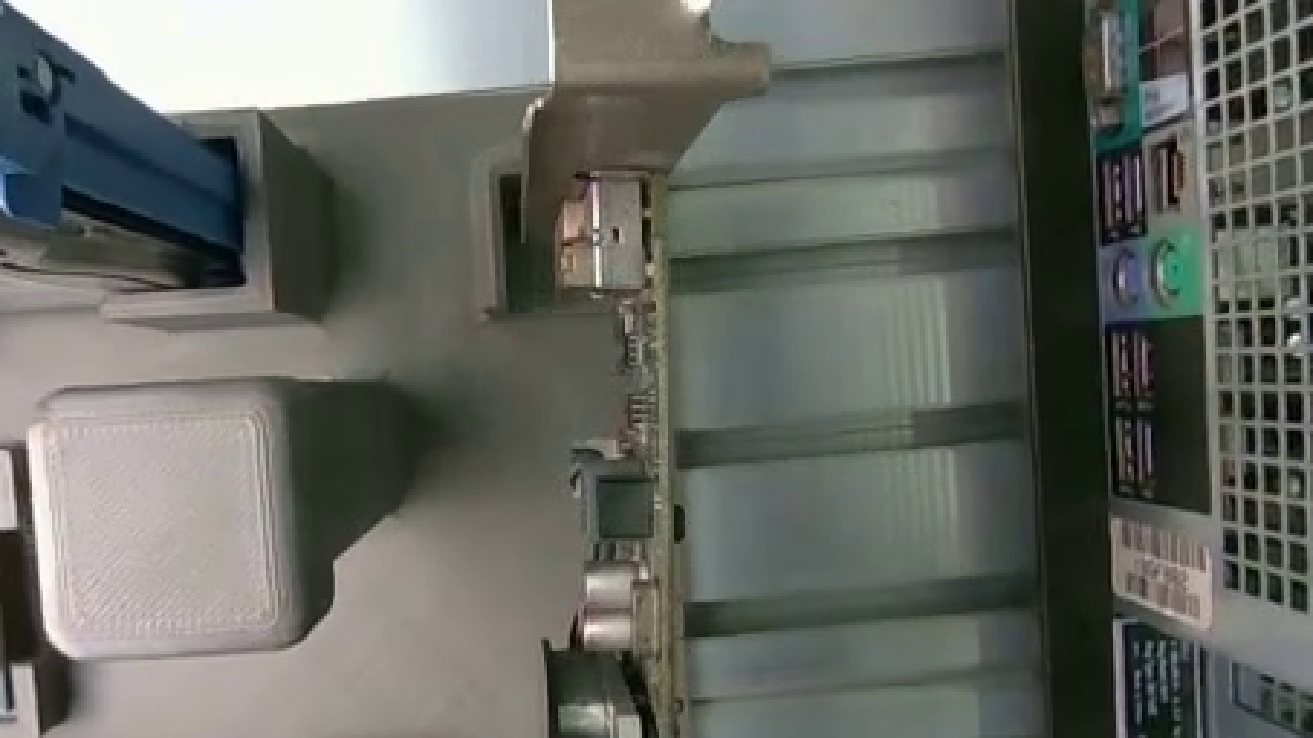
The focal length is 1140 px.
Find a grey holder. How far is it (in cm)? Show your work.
Location: (195, 507)
Opposite edges: (214, 384), (228, 653)
Apparent size = √((228 - 214)² + (653 - 384)²) = 269 px
Physical size ≈ 2.8 cm
Depth = focal length × physical size / apparent size = 1140 × 2.8 / 269 = 11.9 cm
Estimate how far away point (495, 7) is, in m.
0.253
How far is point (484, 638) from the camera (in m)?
0.261
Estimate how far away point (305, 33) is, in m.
0.254
